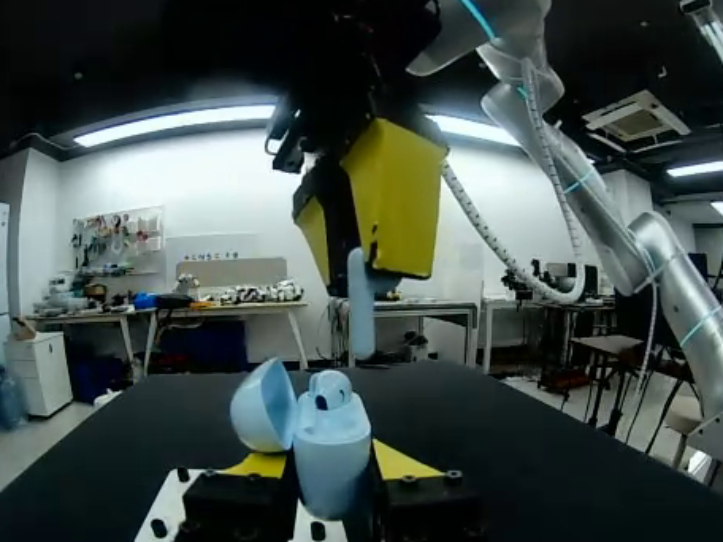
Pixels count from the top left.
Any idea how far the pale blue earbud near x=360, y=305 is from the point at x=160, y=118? 3.18 m
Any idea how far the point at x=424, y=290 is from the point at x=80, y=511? 3.01 m
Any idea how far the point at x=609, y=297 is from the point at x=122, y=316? 4.61 m
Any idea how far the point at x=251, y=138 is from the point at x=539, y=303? 3.11 m
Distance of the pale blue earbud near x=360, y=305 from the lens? 0.09 m
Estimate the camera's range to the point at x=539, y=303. 2.68 m
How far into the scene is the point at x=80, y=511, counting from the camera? 0.15 m
